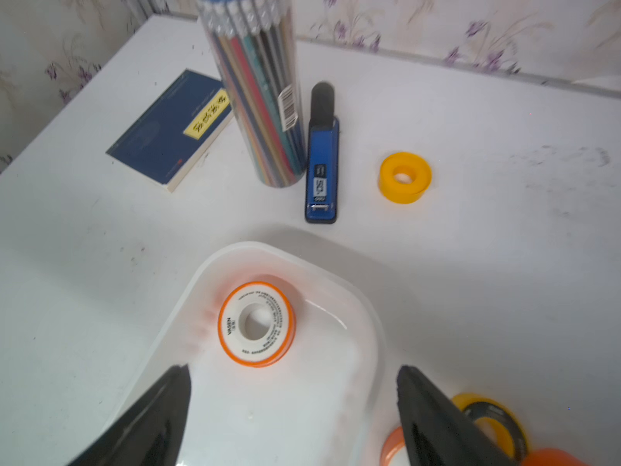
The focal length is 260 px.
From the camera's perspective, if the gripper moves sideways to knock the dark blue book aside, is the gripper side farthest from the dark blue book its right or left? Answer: right
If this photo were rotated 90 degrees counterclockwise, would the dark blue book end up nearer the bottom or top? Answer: bottom
